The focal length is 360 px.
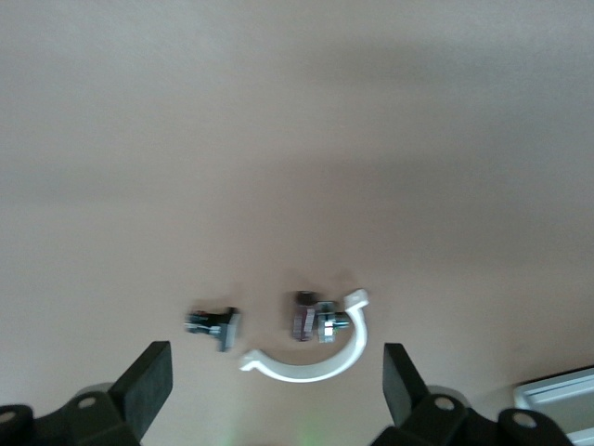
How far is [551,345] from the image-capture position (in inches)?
20.71

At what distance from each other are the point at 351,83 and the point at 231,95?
118 millimetres

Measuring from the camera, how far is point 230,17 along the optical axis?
1.052 ft

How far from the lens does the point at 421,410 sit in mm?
104

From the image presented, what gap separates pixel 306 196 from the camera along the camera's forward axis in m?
0.402

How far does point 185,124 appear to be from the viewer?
0.362 meters

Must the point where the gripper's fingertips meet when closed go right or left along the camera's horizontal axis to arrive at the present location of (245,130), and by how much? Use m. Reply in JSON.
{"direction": "left", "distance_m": 0.045}

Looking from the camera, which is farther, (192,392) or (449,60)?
(192,392)

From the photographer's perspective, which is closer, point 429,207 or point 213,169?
point 213,169

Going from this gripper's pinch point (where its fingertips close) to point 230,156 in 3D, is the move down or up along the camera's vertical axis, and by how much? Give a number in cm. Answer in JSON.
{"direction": "up", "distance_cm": 13.6}

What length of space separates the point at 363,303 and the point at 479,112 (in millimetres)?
249

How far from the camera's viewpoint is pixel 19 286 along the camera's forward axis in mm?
442

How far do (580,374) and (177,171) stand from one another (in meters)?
0.647

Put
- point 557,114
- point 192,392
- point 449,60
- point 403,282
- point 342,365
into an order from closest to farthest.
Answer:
point 449,60
point 557,114
point 403,282
point 342,365
point 192,392

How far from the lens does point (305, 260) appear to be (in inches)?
17.38

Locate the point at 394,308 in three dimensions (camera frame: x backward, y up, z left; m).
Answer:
(-0.481, -0.108, -0.127)

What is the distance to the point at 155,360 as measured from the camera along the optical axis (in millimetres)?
135

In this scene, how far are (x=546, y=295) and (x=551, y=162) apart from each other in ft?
0.638

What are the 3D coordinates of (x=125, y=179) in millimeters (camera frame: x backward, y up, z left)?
(-386, 51, 188)

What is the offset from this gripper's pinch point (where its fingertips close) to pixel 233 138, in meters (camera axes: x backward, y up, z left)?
(-0.206, 0.153, 0.058)

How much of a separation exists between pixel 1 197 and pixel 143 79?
21.2 cm

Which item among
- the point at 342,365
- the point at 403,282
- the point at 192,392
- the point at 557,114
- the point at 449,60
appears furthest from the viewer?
the point at 192,392

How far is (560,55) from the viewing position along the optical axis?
34.6cm

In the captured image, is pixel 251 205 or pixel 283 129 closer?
pixel 283 129

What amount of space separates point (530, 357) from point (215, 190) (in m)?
0.517

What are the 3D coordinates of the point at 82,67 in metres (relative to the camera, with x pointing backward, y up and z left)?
(-0.334, 0.149, 0.204)

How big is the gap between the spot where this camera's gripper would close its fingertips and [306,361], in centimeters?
38.1
